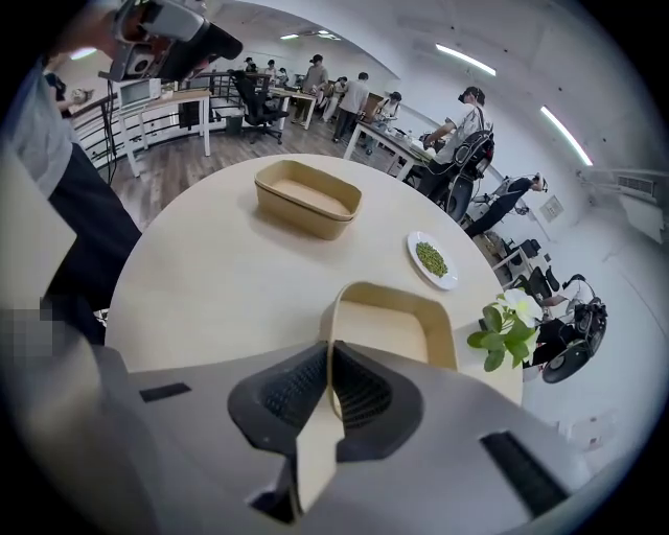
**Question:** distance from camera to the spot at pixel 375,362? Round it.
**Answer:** Approximately 3 inches.

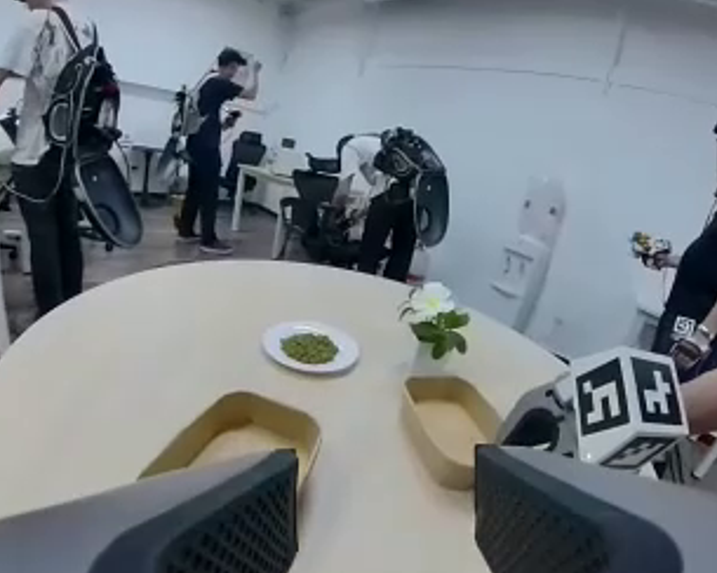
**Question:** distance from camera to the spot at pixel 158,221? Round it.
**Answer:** Approximately 147 inches.

